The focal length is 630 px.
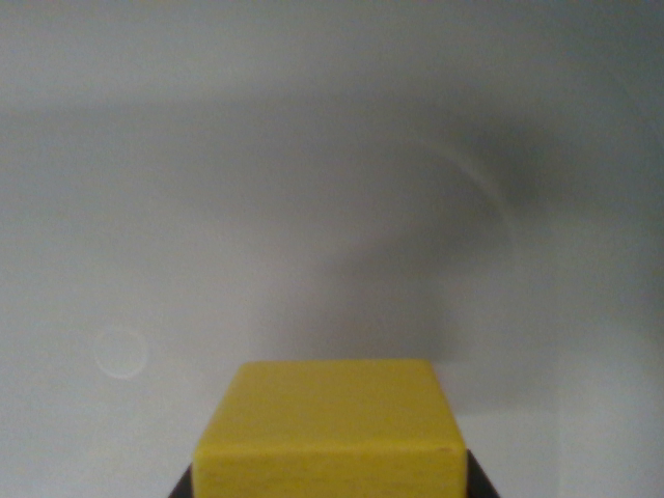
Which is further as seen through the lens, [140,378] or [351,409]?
[140,378]

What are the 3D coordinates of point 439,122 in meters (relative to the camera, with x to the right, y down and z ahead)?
(0.026, -0.034, 0.162)

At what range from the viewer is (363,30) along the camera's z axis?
158 millimetres

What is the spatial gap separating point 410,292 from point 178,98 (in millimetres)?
79

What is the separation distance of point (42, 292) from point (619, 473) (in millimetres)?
164

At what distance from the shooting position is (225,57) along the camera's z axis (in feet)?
0.53

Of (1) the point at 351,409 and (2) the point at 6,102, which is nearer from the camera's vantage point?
(1) the point at 351,409

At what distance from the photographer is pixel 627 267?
16.4cm

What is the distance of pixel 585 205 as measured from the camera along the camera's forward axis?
0.16 metres

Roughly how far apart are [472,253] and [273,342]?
59 mm

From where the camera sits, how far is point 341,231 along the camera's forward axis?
6.60 inches

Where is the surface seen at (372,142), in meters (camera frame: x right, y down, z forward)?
(0.009, -0.029, 0.163)

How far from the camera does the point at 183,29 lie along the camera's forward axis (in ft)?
0.52

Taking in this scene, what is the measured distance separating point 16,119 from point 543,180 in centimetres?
13.7

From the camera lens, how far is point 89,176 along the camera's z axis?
167mm

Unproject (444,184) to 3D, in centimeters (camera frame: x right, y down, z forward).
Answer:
(2.8, -1.9, 16.4)

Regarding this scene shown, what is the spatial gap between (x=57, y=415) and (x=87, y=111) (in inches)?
3.33

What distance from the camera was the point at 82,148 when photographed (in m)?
0.17

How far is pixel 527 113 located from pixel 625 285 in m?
0.05

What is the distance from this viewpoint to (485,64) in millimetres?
158
